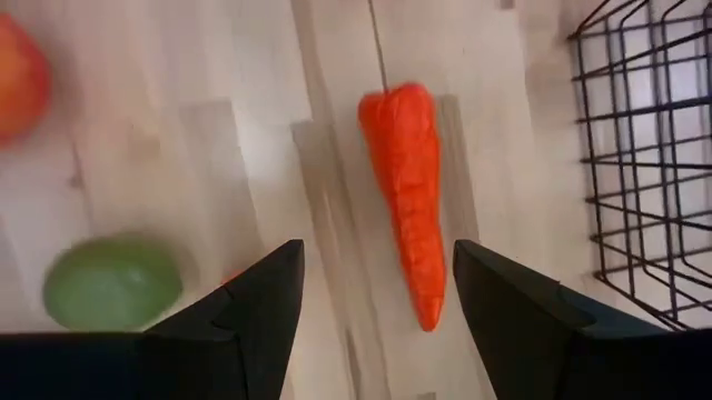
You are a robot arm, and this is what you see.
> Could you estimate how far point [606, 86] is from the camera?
Around 22.4cm
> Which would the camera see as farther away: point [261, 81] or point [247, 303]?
Point [261, 81]
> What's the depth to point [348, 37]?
Around 20.6cm
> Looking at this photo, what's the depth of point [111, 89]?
Around 19.5cm
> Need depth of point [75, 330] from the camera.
Around 17.5cm
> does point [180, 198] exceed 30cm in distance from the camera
No
